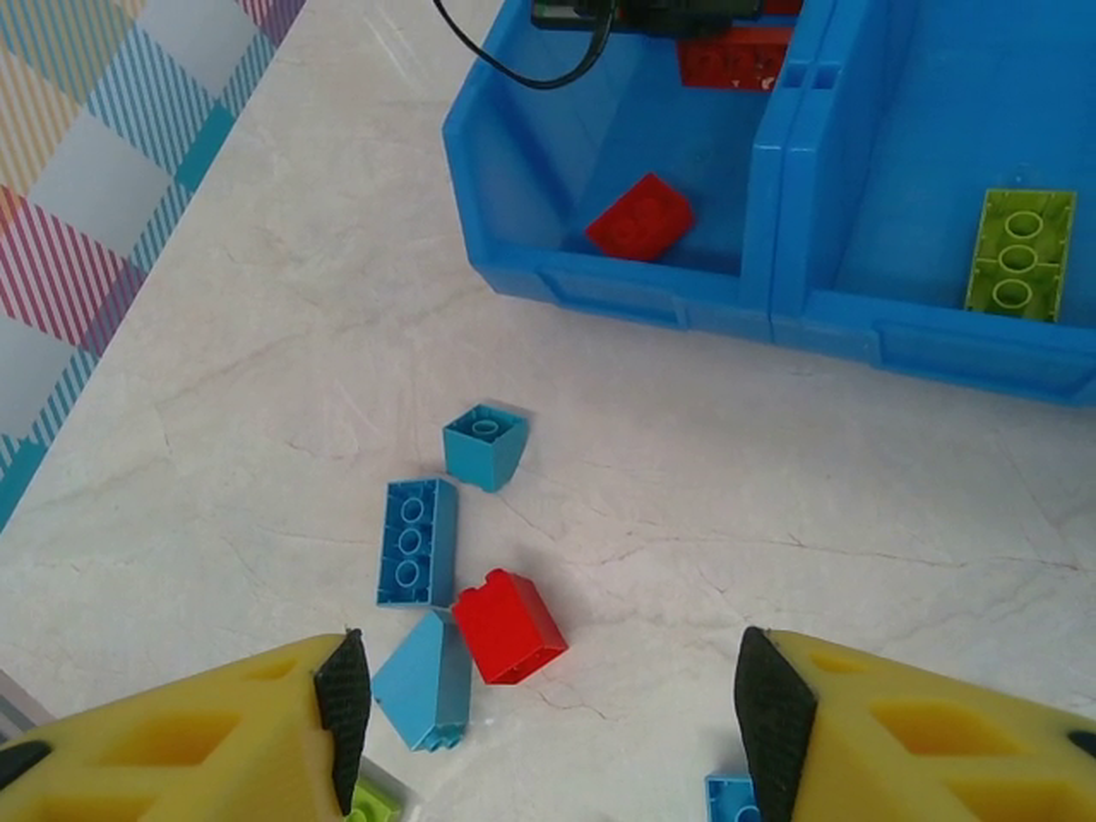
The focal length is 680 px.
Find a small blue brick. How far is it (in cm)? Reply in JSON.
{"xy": [485, 444], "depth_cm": 33.0}
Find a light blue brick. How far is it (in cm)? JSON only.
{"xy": [423, 682], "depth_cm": 29.9}
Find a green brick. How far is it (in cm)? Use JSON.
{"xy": [1014, 254], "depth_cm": 27.5}
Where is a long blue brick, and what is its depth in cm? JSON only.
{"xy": [416, 540], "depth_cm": 34.8}
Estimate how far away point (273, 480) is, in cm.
41.7
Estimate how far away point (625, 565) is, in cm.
31.5
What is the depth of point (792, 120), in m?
0.23
